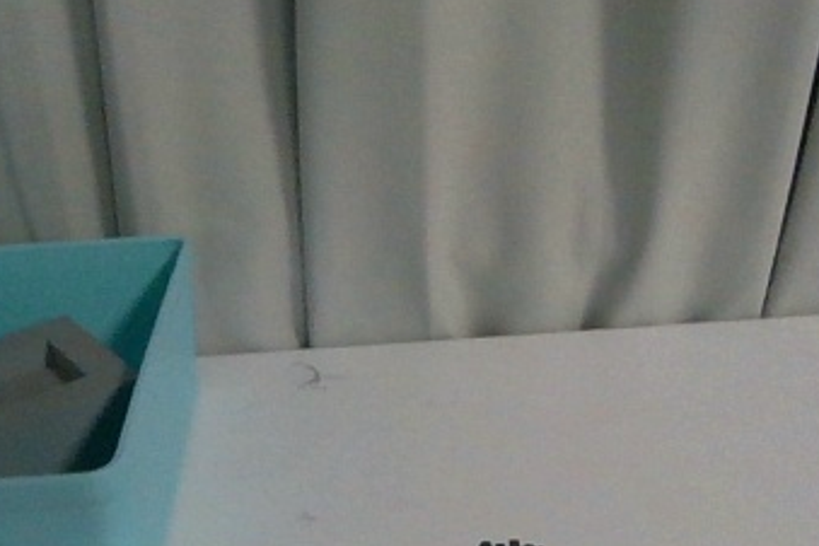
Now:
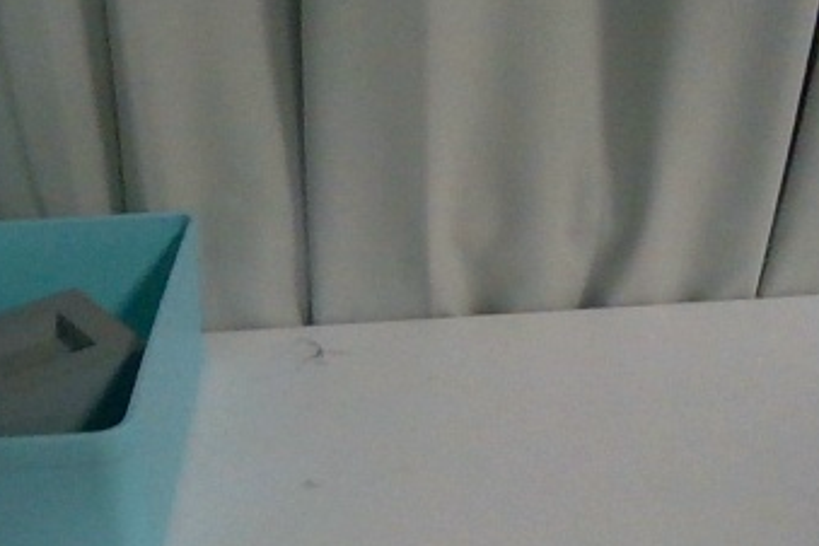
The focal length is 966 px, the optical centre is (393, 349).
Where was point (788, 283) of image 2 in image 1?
[794, 303]
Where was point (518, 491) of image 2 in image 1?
[520, 523]
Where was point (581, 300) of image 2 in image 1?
[582, 321]
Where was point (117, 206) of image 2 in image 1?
[108, 229]
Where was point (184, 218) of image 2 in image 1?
[176, 242]
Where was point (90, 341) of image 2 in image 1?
[80, 372]
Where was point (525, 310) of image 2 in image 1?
[526, 331]
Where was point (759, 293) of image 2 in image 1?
[764, 313]
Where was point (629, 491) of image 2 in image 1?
[634, 523]
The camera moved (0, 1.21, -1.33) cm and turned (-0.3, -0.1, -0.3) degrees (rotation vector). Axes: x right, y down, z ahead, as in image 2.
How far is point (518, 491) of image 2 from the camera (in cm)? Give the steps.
In image 1: (520, 523)
Lens distortion: small
Corrected for the turn = (520, 523) rotated by (0.3, 0.1, 0.3) degrees = (521, 518)
Parallax in y = 518 − 491 = 27 px
Pixels from centre = 518 − 349 = 169 px
Depth = (focal length × move down − pixels from centre × move ahead) / parallax = (966 × 1.21 − 169 × (-1.33)) / 27 = (1168.86 − (-224.77)) / 27 = 1393.63 / 27 = 51.6 cm
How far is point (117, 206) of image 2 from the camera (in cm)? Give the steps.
In image 1: (108, 229)
Lens distortion: small
Corrected for the turn = (108, 229) rotated by (0.3, 0.1, 0.3) degrees = (110, 222)
Parallax in y = 222 − 206 = 16 px
Pixels from centre = 222 − 349 = -127 px
Depth = (focal length × move down − pixels from centre × move ahead) / parallax = (966 × 1.21 − (-127) × (-1.33)) / 16 = (1168.86 − 168.91) / 16 = 999.95 / 16 = 62.5 cm
